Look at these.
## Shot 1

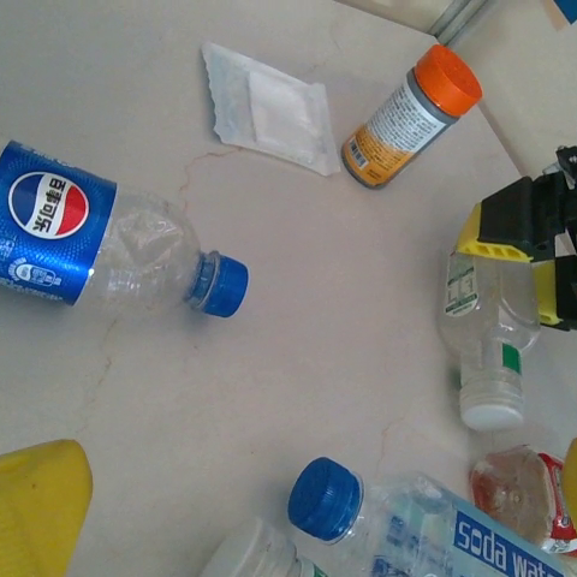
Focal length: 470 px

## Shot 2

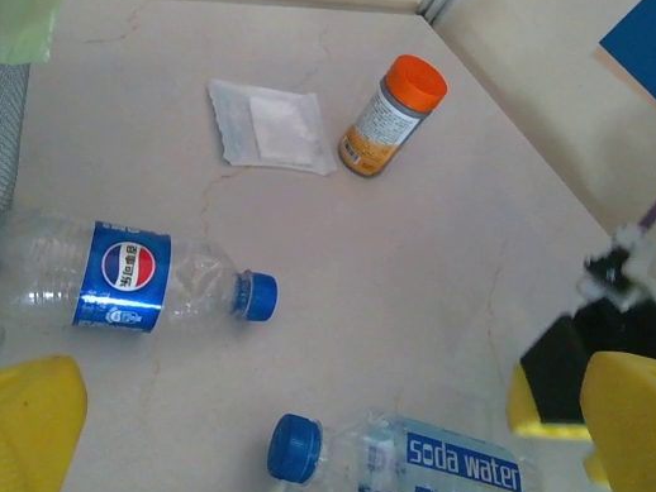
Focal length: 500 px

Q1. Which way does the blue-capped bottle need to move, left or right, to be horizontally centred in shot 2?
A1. Right

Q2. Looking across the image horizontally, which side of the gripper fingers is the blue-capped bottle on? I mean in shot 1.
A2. Left

